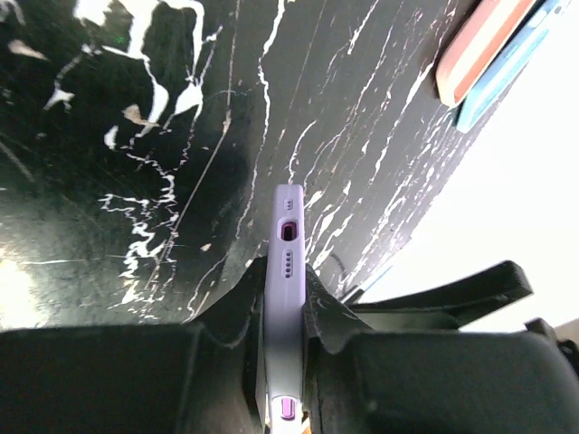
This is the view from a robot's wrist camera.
[request] Which one is more distant from the lens: pixel (x=412, y=251) or pixel (x=134, y=315)?
1) pixel (x=134, y=315)
2) pixel (x=412, y=251)
[reply] 2) pixel (x=412, y=251)
[request] How far does pixel (x=346, y=17) lie from the point of view of this shot?
1) 25.3 centimetres
2) 13.0 centimetres
3) 49.0 centimetres
4) 95.1 centimetres
[reply] 2) 13.0 centimetres
[request] How far does pixel (x=134, y=315) sit from pixel (x=101, y=155)?
1) 51.0 centimetres
2) 27.7 centimetres
3) 8.1 centimetres
4) 15.0 centimetres
[reply] 3) 8.1 centimetres
[request] What's the camera's distance to pixel (x=101, y=155)?
1) 1.0 centimetres
2) 2.0 centimetres
3) 9.1 centimetres
4) 4.3 centimetres
[reply] 3) 9.1 centimetres
[request] Who's farther from the camera here, pixel (x=169, y=172) or pixel (x=503, y=77)?
1) pixel (x=503, y=77)
2) pixel (x=169, y=172)
[reply] 1) pixel (x=503, y=77)
[request] Give me the depth of pixel (x=461, y=223).
1) 69.3 centimetres
2) 311.1 centimetres
3) 146.8 centimetres
[reply] 1) 69.3 centimetres
[request] dist pixel (x=169, y=172) to pixel (x=412, y=251)?
1) 113.7 centimetres
2) 75.2 centimetres
[reply] 2) 75.2 centimetres
